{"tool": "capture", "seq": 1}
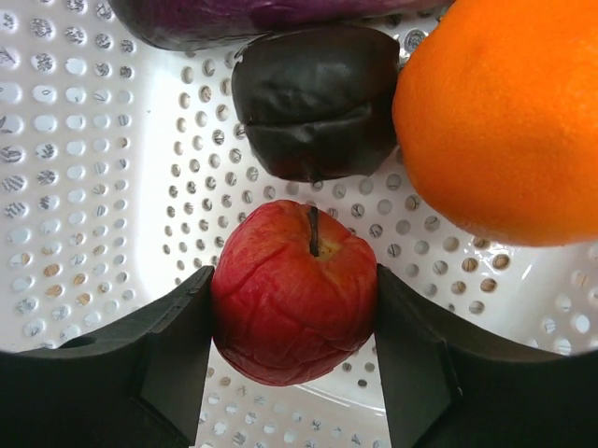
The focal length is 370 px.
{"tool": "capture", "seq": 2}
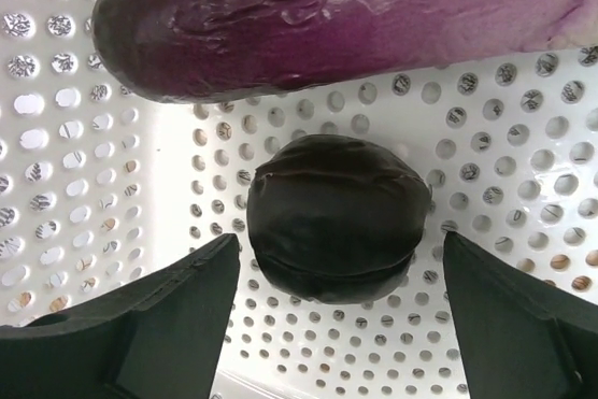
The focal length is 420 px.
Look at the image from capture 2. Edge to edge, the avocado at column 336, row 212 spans 5 cm.
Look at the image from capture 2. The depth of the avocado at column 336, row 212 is 11 cm.
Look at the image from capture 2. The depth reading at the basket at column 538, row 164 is 15 cm.
